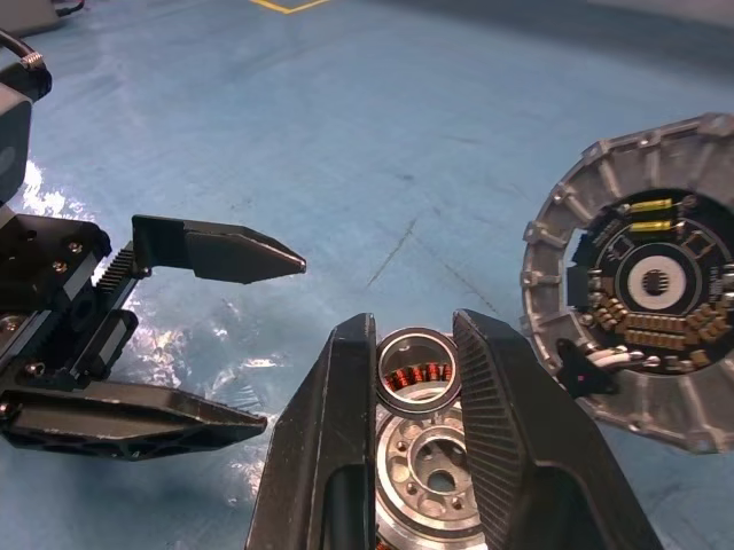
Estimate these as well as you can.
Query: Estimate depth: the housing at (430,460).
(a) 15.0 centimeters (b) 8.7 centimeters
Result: (a)
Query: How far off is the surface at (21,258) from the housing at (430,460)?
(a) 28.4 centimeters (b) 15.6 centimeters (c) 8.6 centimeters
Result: (b)
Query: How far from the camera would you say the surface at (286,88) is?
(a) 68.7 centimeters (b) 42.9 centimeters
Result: (b)
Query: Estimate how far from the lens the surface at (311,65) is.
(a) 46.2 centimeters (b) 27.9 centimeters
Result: (a)
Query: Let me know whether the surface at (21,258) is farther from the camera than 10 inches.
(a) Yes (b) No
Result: (b)
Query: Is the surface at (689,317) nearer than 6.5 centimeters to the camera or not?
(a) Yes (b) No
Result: (b)
